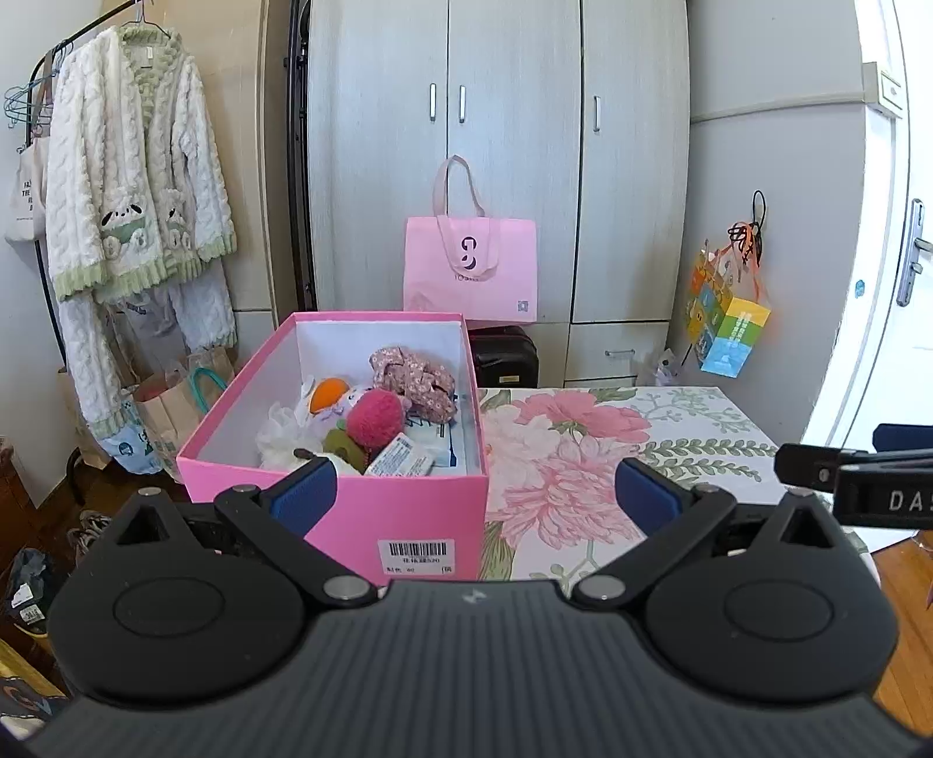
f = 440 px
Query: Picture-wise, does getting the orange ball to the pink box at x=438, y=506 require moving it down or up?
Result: down
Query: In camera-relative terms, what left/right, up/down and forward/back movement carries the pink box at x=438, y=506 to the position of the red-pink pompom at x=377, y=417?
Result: left: 2.5 inches; up: 1.5 inches; forward: 5.0 inches
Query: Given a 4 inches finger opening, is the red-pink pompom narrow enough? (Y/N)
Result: Y
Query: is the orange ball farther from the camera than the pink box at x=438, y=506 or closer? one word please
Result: farther
